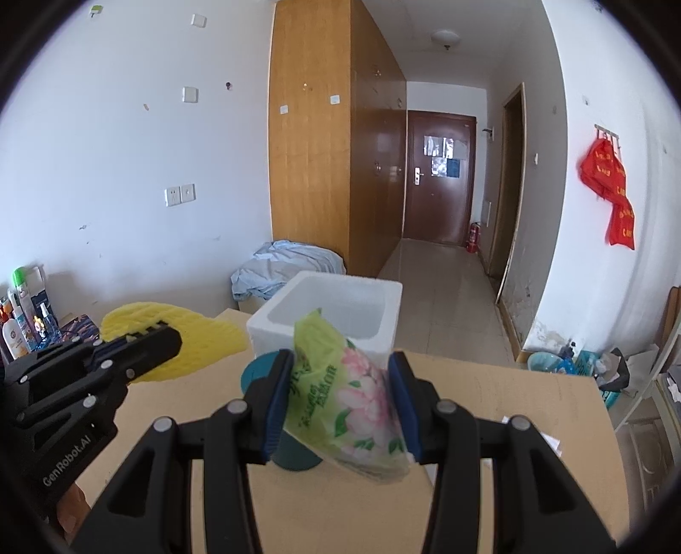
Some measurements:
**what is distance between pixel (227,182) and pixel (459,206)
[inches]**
Approximately 130.6 inches.

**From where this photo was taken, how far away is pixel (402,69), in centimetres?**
Approximately 247.5 centimetres.

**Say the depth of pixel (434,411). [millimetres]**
Approximately 74 millimetres.

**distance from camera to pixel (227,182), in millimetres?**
Approximately 1309 millimetres.

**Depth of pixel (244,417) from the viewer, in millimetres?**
Approximately 73 millimetres.

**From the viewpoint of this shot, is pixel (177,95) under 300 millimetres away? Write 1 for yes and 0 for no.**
0

